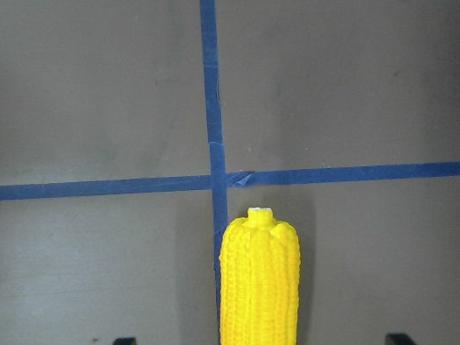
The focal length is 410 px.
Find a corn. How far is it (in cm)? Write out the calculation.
Location: (260, 253)
Edges: (220, 307), (297, 307)
Size in the image = 297 - 220 = 77 px
Actual size ≈ 4.8 cm
Distance from the camera = focal length × actual size / size in the image = 410 × 4.8 / 77 = 25.6 cm
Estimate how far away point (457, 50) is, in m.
0.266
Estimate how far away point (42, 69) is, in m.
0.261
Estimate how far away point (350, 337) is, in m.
0.293
